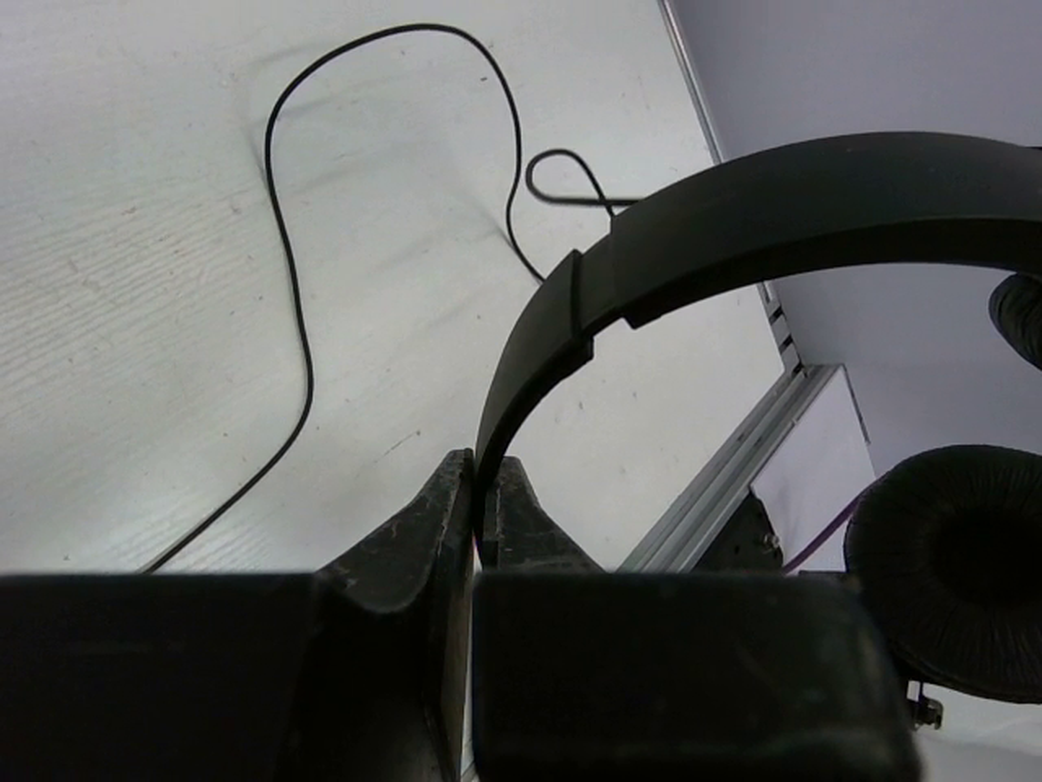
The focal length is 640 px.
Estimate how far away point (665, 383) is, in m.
0.448
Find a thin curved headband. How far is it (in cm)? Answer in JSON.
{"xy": [837, 202], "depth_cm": 8.1}
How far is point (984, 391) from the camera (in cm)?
53.4
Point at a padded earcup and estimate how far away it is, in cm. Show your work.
Location: (941, 549)
Edge pixels: (943, 448), (943, 685)
Apparent size = 685 - 448 = 237 px
Physical size ≈ 6.4 cm
Distance = focal length × physical size / apparent size = 640 × 6.4 / 237 = 17.3 cm
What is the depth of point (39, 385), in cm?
22.6
